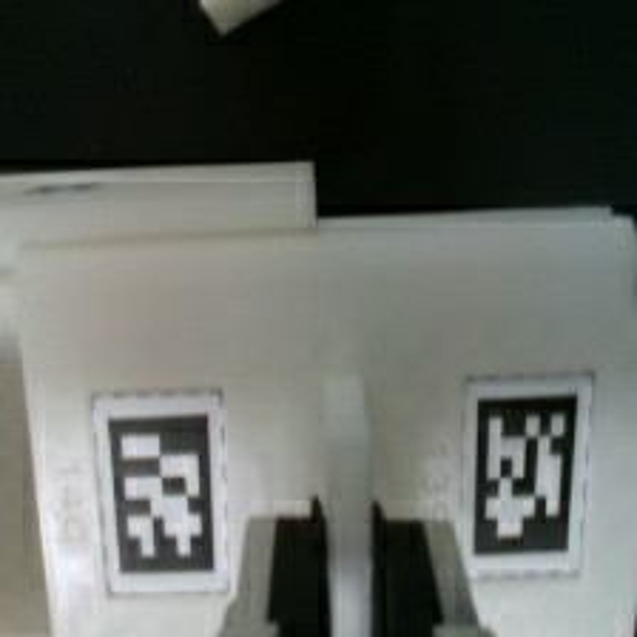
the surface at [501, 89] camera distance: 14.7 cm
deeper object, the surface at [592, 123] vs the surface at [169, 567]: the surface at [592, 123]
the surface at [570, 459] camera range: 9.3 cm
